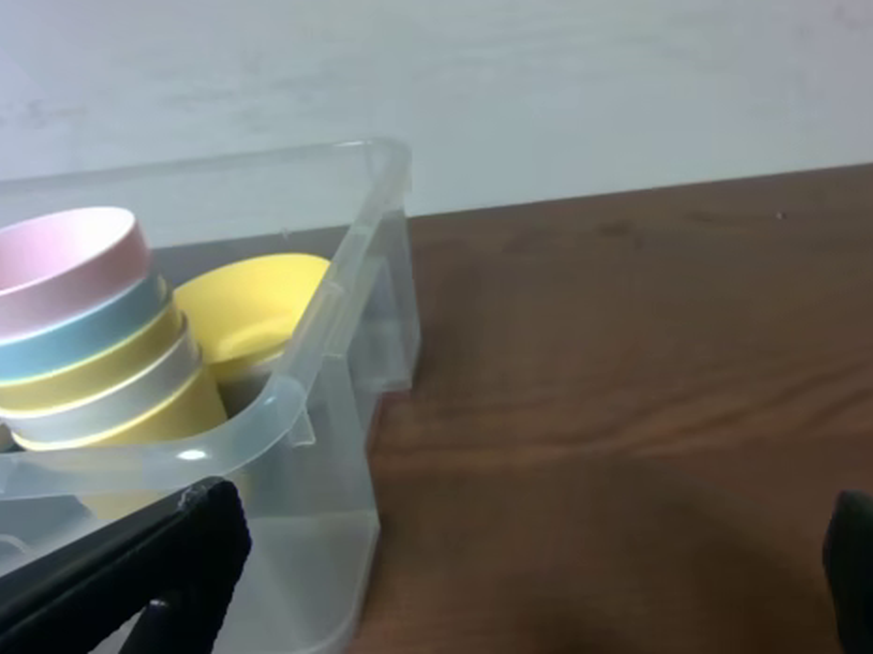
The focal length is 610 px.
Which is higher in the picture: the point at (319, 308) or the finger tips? The point at (319, 308).
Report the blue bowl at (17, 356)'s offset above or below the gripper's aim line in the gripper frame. Down by 3.3 cm.
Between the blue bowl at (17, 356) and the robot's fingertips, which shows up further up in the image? The blue bowl at (17, 356).
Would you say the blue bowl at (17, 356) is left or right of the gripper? Left.
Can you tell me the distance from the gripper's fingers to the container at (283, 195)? Around 35.5 cm.
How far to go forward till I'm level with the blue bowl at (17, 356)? Around 11.7 cm.
